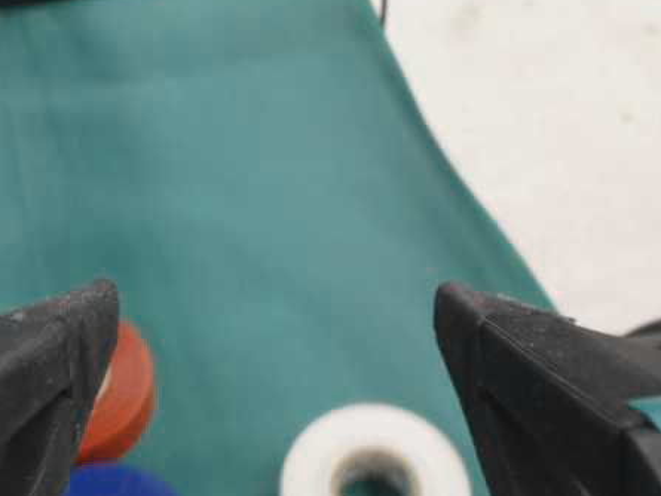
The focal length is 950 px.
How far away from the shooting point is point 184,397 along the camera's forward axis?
428 mm

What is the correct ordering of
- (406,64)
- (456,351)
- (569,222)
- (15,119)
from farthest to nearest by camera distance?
(406,64), (569,222), (15,119), (456,351)

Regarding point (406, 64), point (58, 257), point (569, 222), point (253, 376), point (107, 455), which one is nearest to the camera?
point (107, 455)

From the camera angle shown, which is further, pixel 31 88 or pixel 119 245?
pixel 31 88

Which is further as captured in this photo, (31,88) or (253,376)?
(31,88)

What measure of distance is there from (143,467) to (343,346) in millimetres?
110

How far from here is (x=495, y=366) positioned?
13.9 cm

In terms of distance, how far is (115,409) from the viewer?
400 mm

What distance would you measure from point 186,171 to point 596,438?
1.431 feet

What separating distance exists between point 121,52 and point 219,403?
0.263m

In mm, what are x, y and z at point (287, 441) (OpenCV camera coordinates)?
(-19, 86, 417)

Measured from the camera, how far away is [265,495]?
400mm

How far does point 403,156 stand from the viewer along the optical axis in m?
0.540

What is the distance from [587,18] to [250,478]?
6.017 ft

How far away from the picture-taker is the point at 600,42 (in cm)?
199.3

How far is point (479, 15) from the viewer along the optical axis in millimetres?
2030

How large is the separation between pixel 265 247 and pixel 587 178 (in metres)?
1.327

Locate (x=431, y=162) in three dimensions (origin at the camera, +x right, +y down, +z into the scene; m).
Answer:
(0.057, -0.048, 0.540)

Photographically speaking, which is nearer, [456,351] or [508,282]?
[456,351]

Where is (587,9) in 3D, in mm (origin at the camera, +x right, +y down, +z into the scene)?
(549, -510, 2065)

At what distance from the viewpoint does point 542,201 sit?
1671 millimetres

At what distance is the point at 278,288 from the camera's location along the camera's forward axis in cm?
47.3

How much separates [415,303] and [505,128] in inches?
54.06
